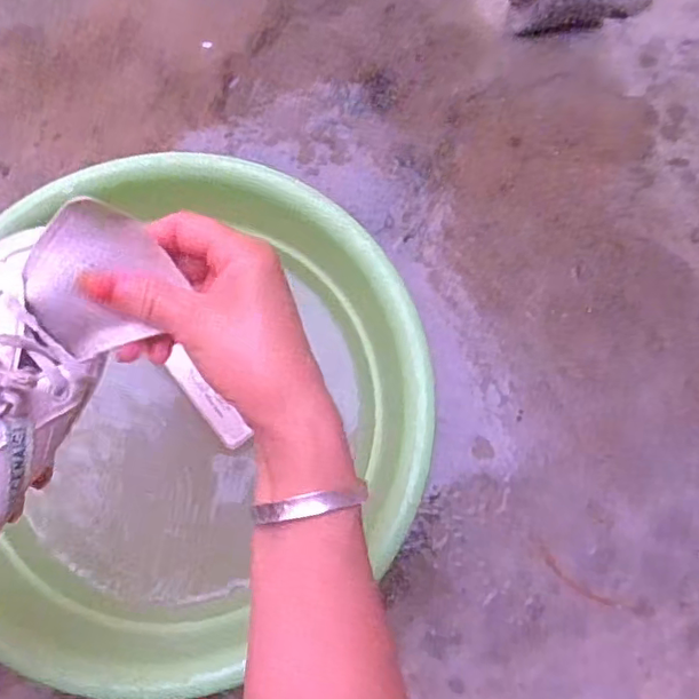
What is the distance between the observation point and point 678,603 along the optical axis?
1.819 ft

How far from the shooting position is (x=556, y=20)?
66.6 cm

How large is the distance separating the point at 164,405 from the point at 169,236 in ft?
0.920

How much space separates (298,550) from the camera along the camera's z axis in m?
0.270

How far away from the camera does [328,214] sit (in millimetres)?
482

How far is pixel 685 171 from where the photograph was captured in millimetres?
641

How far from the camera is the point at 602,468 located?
573 mm

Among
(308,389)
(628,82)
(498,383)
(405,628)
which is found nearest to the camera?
(308,389)

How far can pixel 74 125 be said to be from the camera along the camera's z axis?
2.141 feet

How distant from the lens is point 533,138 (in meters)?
0.652

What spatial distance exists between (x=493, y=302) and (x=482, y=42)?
0.927 ft

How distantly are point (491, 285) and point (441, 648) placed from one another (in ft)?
1.045

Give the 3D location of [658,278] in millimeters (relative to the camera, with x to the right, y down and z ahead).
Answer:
(284, -66, 616)

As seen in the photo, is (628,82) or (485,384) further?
(628,82)

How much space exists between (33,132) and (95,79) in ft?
0.281

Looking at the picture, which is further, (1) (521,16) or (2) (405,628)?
(1) (521,16)

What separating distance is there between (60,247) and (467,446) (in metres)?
0.400

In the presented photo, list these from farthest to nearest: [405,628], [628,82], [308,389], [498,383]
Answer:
[628,82] → [498,383] → [405,628] → [308,389]

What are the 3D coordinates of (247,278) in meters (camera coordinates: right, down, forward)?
(-0.045, -0.031, 0.281)

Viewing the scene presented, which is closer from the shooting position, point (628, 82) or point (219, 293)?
point (219, 293)

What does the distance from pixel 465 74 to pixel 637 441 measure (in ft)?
1.291

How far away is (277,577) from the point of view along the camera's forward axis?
10.78 inches

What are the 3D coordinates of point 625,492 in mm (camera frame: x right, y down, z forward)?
(234, 122, 569)
